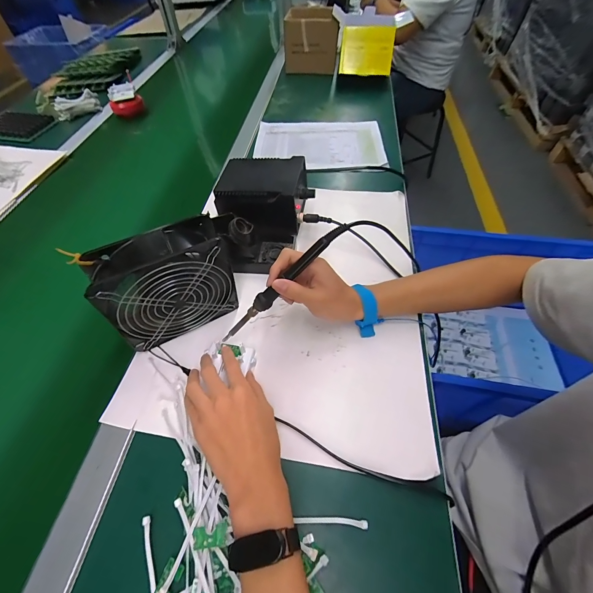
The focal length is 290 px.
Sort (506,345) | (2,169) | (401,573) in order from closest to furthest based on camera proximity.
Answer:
1. (401,573)
2. (2,169)
3. (506,345)

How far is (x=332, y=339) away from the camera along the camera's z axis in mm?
416

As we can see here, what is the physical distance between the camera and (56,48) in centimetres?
159.7

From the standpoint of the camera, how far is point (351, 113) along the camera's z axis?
2.919 feet

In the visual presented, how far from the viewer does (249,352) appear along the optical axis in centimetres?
39.2

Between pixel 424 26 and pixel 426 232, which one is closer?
pixel 426 232

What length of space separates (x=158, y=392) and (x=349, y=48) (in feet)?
3.100

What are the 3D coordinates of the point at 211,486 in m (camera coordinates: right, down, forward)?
(-0.089, 0.196, 0.310)

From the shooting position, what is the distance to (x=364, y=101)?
856 mm

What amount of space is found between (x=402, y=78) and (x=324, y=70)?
51.1 cm

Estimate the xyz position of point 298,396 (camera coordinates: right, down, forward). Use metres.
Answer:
(0.001, 0.122, 0.369)

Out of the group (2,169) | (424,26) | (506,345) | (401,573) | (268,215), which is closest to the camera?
(401,573)

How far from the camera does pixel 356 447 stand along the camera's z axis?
1.100ft

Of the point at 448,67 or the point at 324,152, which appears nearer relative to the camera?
the point at 324,152

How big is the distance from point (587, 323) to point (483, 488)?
0.804 ft

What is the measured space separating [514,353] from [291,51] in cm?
107.7

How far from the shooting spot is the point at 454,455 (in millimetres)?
464

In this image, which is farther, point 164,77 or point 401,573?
point 164,77

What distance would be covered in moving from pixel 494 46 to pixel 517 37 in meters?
0.303

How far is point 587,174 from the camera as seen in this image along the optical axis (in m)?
1.342

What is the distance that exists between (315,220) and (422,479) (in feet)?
1.249

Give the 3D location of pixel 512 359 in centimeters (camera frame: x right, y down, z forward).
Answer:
(58.1, 16.9, 83.8)

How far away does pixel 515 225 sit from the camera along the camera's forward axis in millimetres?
1465
